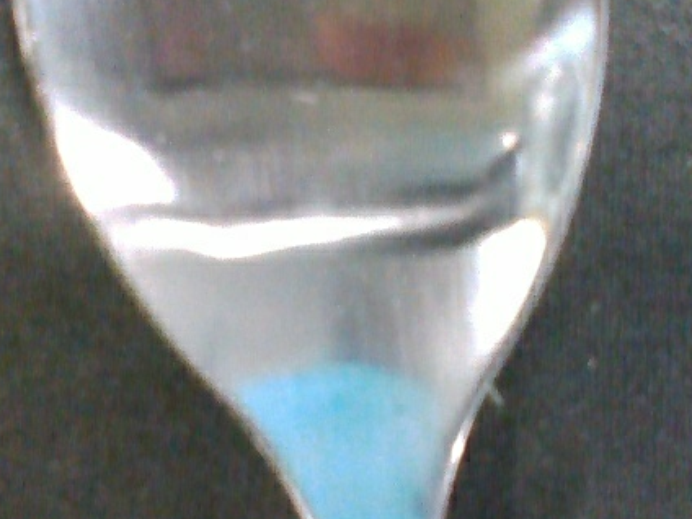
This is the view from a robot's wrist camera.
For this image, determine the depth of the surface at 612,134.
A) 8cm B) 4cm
A
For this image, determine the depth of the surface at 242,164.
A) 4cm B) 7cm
B
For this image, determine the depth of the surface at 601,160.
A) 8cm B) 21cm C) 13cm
A
